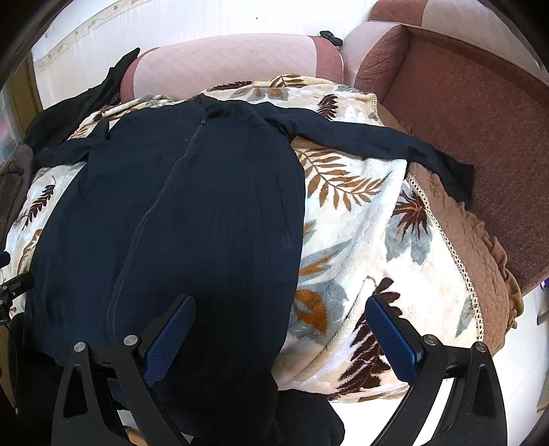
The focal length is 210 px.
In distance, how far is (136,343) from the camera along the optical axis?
61 mm

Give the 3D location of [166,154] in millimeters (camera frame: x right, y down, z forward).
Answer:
(-158, -113, 253)

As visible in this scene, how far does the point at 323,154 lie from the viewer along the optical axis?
290mm

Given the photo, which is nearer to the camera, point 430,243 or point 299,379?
point 299,379

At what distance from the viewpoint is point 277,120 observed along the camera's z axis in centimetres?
28.7

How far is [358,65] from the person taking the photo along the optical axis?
1.500ft

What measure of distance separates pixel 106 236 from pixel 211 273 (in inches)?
5.23

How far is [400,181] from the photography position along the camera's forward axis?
23.8 centimetres

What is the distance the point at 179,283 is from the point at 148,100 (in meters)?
0.60

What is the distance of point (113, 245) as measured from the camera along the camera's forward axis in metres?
0.16

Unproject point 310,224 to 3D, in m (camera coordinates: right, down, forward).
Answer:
(0.033, -0.009, 0.210)

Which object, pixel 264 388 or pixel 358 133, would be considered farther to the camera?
pixel 358 133

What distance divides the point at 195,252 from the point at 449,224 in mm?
312

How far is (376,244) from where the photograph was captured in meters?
0.18

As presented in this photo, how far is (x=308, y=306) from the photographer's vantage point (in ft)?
0.52

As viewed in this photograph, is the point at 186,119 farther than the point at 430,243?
Yes

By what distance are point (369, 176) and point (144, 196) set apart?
0.929ft

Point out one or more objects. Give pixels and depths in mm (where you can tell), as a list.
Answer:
- blanket [371,233]: 188 mm
- jacket [178,192]: 205 mm
- reddish-brown sofa seat [480,113]
